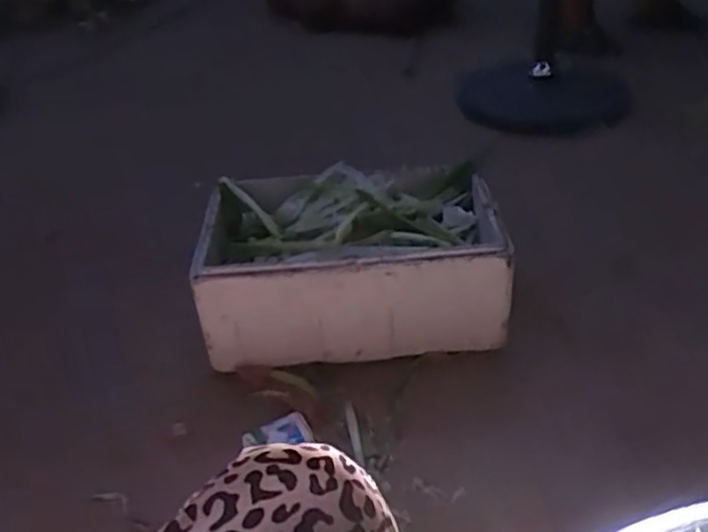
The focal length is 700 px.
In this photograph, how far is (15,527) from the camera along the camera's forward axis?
3.434 feet

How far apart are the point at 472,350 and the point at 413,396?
0.152 meters

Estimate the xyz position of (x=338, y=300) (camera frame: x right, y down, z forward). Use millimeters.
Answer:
(-23, 53, 1063)

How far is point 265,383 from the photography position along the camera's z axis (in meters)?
1.073

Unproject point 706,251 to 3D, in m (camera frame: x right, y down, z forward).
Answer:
(0.710, -0.029, 1.407)

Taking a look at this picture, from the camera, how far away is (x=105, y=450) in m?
1.047

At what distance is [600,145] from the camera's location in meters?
1.833

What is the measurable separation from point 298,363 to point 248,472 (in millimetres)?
780

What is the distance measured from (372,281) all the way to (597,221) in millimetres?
590

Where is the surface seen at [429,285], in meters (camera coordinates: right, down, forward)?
(0.115, 0.030, 1.071)

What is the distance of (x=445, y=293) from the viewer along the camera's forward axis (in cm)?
108.5

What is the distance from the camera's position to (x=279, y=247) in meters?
1.144

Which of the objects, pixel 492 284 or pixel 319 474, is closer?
pixel 319 474

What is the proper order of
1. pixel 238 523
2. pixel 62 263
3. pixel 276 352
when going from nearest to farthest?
pixel 238 523, pixel 276 352, pixel 62 263

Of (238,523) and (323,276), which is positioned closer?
(238,523)

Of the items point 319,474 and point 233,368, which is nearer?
point 319,474

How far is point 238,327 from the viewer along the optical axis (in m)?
1.077

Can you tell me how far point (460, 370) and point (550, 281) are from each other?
28.4 centimetres

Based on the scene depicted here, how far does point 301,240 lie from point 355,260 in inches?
5.41

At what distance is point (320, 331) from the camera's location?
1099mm

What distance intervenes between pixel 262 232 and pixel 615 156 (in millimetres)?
1037

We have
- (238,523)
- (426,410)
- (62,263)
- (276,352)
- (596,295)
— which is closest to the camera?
(238,523)

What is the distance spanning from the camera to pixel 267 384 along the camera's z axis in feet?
3.512
